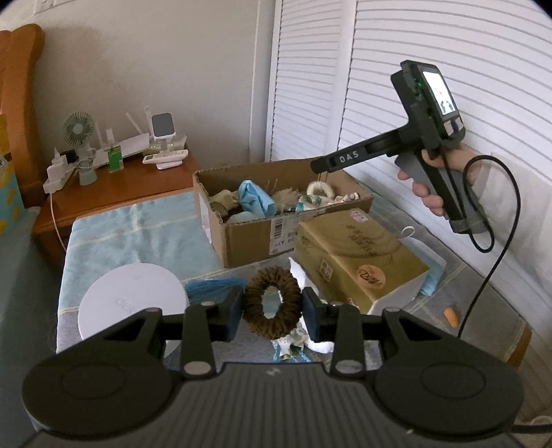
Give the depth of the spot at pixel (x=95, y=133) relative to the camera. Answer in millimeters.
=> The distance between the lens and the spot at pixel (x=95, y=133) is 693 millimeters.
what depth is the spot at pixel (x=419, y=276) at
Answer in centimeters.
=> The spot at pixel (x=419, y=276) is at a depth of 23.6 centimeters.
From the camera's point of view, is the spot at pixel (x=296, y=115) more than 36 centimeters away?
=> Yes
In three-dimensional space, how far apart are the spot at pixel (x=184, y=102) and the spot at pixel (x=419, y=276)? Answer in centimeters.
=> The 3D distance between the spot at pixel (x=184, y=102) and the spot at pixel (x=419, y=276) comes to 90.4 centimeters.
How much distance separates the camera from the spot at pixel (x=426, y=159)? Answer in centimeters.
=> The estimated depth of the spot at pixel (x=426, y=159) from the camera is 20.6 centimeters.
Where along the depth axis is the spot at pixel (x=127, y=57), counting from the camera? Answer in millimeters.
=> Seen from the camera, the spot at pixel (x=127, y=57) lies at a depth of 608 millimeters.
